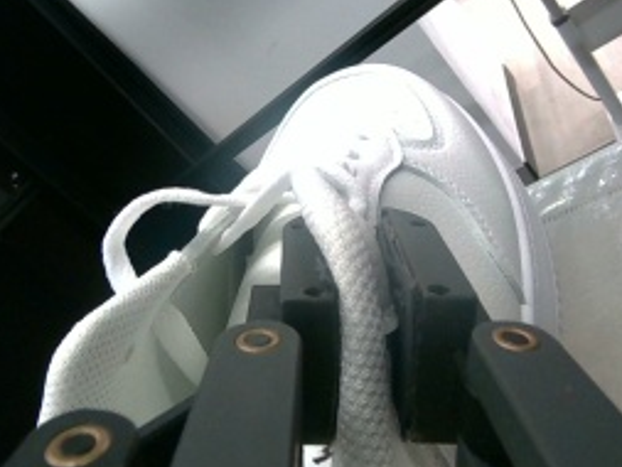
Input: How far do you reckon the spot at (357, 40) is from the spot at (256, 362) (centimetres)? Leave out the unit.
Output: 91.0
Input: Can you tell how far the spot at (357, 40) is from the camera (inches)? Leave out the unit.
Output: 35.7
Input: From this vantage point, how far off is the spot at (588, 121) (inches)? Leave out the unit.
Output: 65.5
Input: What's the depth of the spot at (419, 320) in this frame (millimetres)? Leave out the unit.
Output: 80
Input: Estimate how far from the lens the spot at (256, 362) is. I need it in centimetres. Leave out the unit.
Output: 6.9
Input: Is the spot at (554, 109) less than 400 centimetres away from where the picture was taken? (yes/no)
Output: yes
